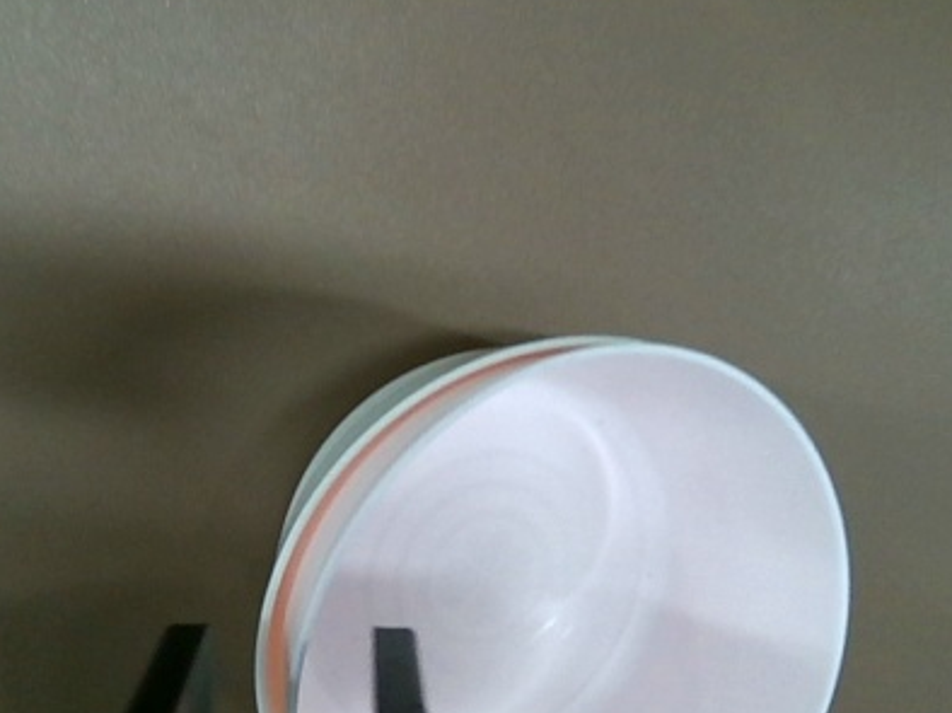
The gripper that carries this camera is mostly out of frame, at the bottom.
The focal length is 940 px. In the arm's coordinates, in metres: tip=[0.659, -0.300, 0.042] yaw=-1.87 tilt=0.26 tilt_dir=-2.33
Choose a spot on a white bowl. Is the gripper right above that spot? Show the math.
White bowl: pixel (356, 462)
Where the gripper would land: (284, 664)
Offset right in the image ~ 0.017 m
Offset up in the image ~ 0.032 m
Image right, in the arm's axes = (cos(yaw), sin(yaw)) = (cos(-1.87), sin(-1.87)) = (-0.295, -0.956)
Image up, in the arm's axes = (-sin(yaw), cos(yaw)) = (0.956, -0.295)
Move = offset right * image right + offset up * image up = 0.017 * (-0.295, -0.956) + 0.032 * (0.956, -0.295) = (0.026, -0.026) m
Goal = tip + move = (0.659, -0.300) + (0.026, -0.026) = (0.685, -0.326) m
Distance to move = sqrt(0.026**2 + (-0.026)**2) = 0.037 m
Lined up (within 0.02 m)? 0.037 >= 0.02, so no
